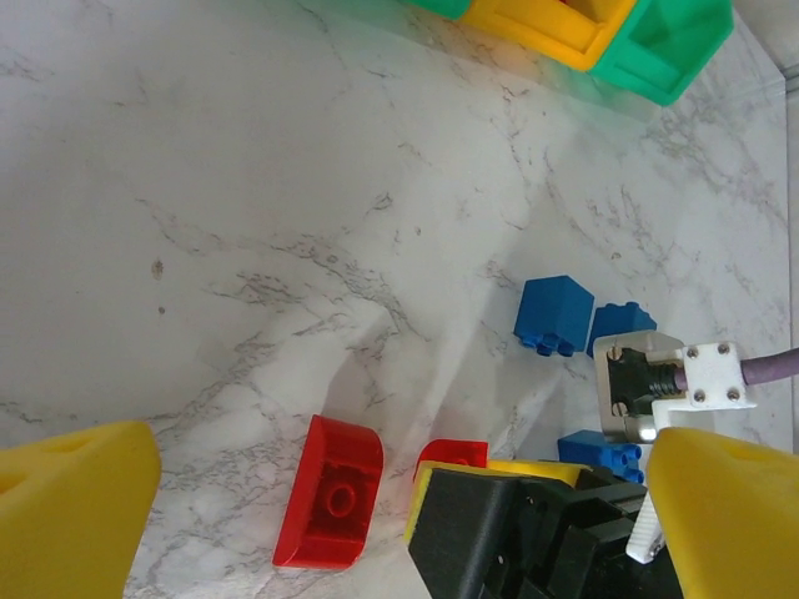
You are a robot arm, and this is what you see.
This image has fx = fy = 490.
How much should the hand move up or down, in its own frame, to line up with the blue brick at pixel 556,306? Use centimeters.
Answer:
The TCP, moving up or down in the gripper's frame to center on the blue brick at pixel 556,306, needs to go 7.6 cm down.
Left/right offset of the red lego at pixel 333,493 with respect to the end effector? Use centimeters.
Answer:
Approximately 2.9 cm left.
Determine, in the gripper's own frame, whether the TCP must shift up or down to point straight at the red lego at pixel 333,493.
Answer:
For pointing at the red lego at pixel 333,493, the required vertical shift in the gripper's frame is down.
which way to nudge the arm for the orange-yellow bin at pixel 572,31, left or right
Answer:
Right, no doubt.
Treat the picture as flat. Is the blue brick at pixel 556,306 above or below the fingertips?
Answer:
The blue brick at pixel 556,306 appears above the fingertips in the picture.
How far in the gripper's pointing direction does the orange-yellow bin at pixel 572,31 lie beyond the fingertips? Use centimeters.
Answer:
It's 28.2 cm.
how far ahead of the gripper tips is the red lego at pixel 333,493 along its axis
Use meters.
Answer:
Close to 0.069 m.
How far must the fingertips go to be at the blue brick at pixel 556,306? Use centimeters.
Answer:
About 21.9 cm from the blue brick at pixel 556,306.
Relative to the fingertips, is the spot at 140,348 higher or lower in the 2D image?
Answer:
The spot at 140,348 is higher in the 2D image.
